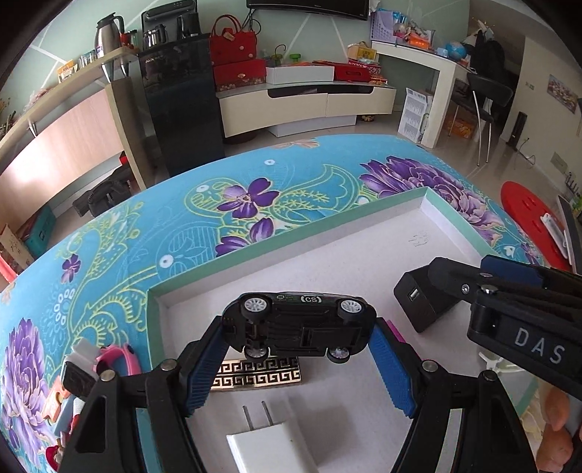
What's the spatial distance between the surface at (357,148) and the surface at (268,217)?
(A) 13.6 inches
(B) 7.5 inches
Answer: (B) 7.5 inches
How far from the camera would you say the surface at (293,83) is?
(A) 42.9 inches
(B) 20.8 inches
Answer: (A) 42.9 inches
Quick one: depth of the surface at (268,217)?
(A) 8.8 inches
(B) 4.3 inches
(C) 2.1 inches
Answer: (A) 8.8 inches
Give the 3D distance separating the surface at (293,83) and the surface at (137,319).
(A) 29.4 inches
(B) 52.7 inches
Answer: (B) 52.7 inches
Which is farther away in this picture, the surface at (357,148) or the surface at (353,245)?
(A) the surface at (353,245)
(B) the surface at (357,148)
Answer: (B) the surface at (357,148)
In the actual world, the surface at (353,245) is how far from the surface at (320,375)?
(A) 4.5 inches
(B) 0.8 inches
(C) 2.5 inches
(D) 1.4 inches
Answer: (A) 4.5 inches
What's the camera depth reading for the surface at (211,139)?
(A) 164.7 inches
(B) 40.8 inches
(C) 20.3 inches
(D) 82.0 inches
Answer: (B) 40.8 inches
